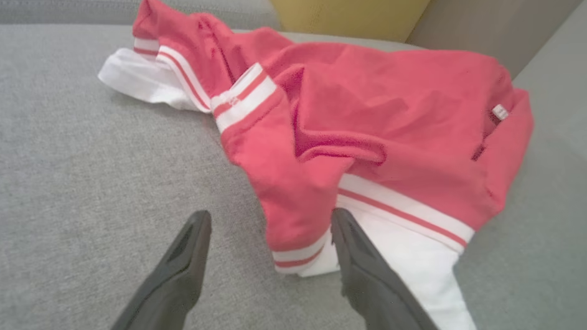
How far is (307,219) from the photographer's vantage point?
121 millimetres

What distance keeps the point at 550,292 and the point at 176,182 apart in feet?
0.918

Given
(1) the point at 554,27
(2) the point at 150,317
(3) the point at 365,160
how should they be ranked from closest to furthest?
1. (2) the point at 150,317
2. (3) the point at 365,160
3. (1) the point at 554,27

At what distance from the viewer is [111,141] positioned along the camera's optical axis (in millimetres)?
168

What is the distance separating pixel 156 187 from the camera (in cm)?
15.7

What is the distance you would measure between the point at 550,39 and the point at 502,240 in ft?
2.544

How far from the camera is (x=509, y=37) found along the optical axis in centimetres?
66.3

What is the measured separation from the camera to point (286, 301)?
0.464 feet

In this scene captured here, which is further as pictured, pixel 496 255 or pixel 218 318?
pixel 496 255

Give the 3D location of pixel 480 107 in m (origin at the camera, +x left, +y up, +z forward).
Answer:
(-0.162, 0.050, 0.279)

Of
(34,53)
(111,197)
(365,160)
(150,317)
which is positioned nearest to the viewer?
(150,317)

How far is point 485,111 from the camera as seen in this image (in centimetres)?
29.0

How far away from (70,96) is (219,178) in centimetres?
11.2

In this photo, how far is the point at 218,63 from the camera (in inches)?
7.91

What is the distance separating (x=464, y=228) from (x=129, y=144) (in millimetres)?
199

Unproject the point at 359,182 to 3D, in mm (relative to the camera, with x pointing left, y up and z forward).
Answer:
(-38, -10, 180)

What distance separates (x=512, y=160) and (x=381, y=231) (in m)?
0.150

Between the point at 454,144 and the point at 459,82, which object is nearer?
the point at 454,144

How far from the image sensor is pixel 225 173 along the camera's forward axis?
18.1 cm

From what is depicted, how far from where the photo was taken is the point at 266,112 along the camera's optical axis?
5.76 inches

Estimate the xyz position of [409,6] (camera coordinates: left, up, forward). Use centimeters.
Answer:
(-24.3, 33.3, 68.2)

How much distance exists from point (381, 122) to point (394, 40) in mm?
601

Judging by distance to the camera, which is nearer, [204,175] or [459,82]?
[204,175]
